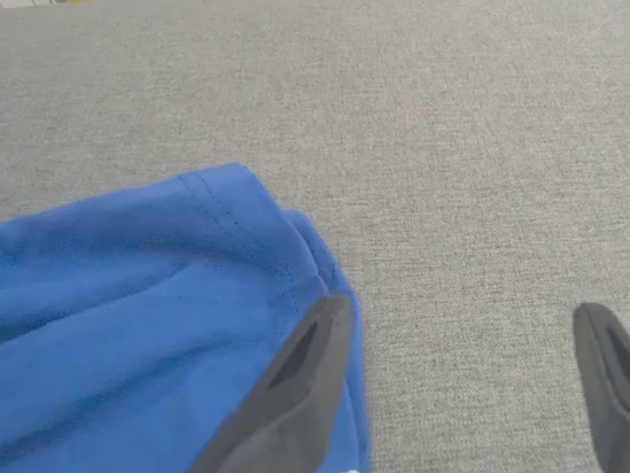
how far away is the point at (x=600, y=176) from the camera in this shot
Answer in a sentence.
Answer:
The camera is separated from the point at (x=600, y=176) by 21 centimetres.
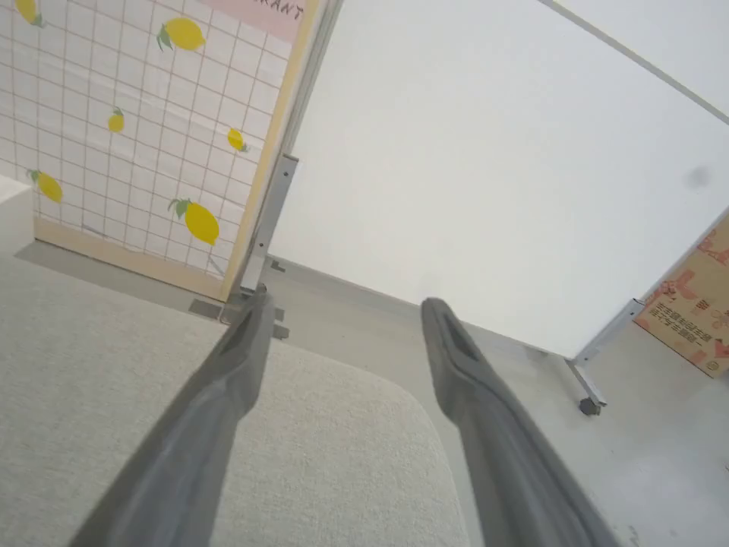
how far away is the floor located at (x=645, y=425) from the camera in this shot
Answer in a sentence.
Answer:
The camera is separated from the floor located at (x=645, y=425) by 139 centimetres.
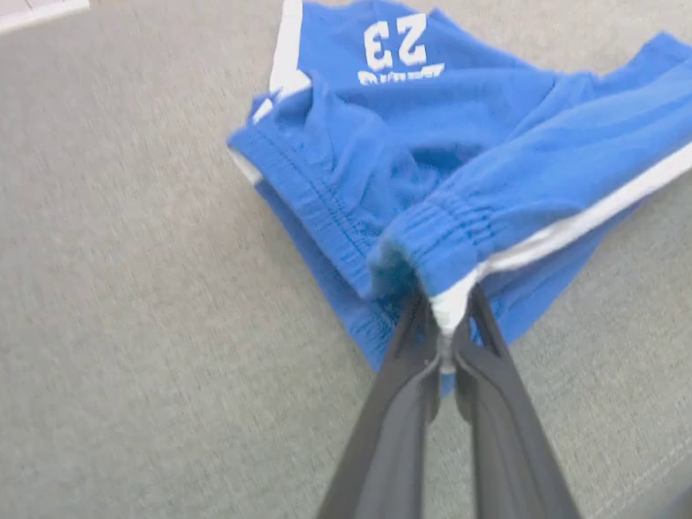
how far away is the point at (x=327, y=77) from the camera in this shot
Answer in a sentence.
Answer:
The camera is separated from the point at (x=327, y=77) by 28 centimetres.
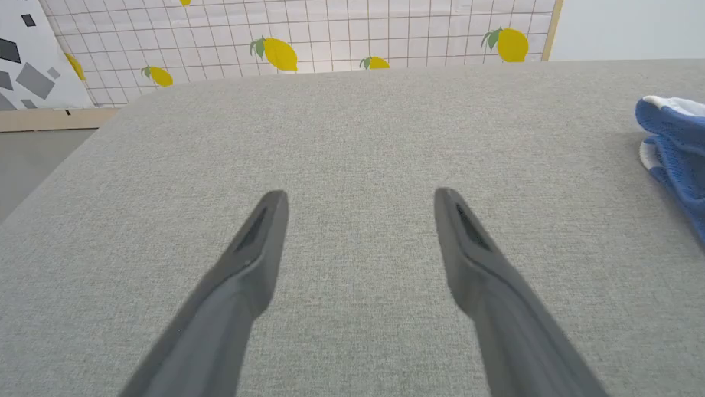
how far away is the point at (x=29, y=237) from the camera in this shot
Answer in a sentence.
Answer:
The camera is separated from the point at (x=29, y=237) by 28 centimetres.
